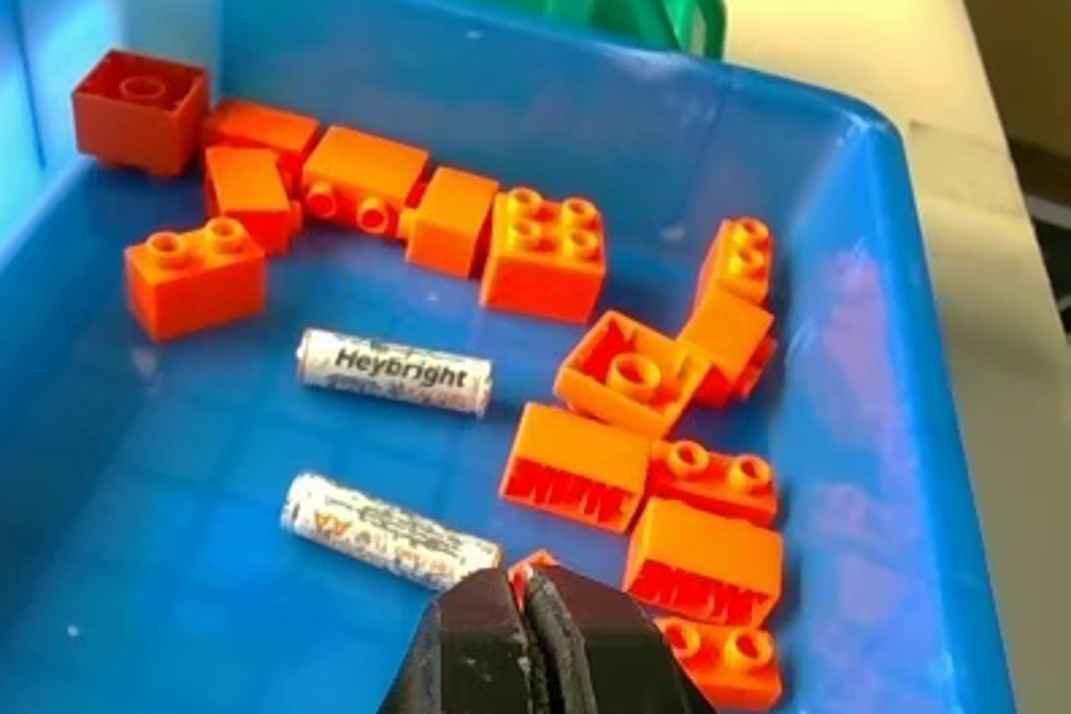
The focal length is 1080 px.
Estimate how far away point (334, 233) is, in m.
0.301
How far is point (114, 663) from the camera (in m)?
0.204
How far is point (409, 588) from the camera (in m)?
0.228
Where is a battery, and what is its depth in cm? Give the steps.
Pixel: (334, 361)
Opposite edges: (297, 353), (491, 389)
Apparent span = sqrt((491 - 297)^2 + (389 - 353)^2) = 197 px
True span ≈ 4.7 cm
Distance = focal length * true span / apparent span = 1080 * 4.7 / 197 = 25.8 cm
